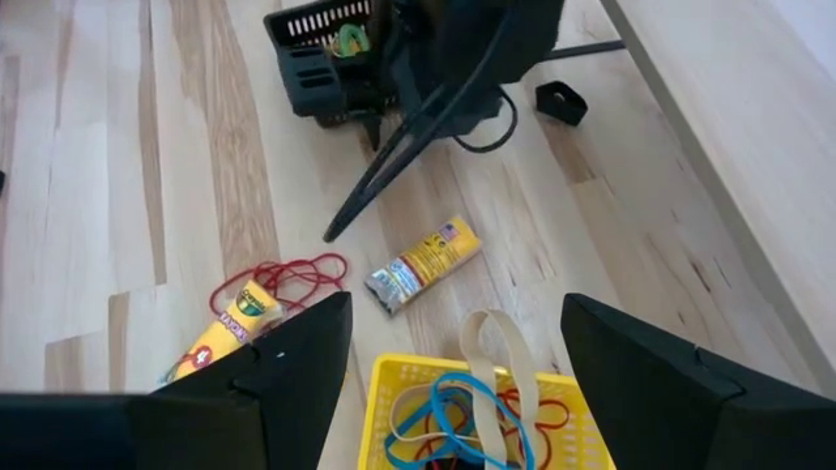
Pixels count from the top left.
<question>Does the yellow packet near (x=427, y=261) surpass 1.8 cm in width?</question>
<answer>Yes.</answer>
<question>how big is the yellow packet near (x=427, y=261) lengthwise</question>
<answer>9 cm.</answer>
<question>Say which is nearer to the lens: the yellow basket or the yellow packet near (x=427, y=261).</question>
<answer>The yellow basket.</answer>
